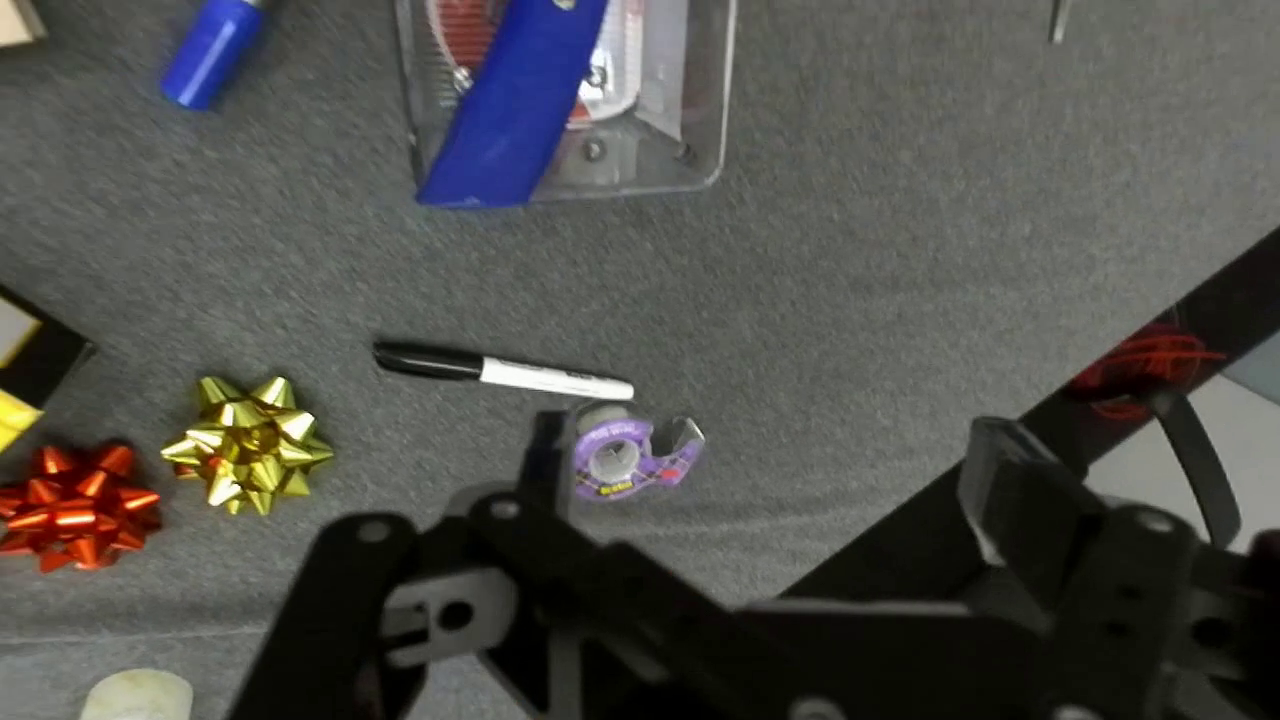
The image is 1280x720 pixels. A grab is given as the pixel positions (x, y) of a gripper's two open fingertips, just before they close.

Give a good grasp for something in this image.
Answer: [[143, 435], [349, 454]]

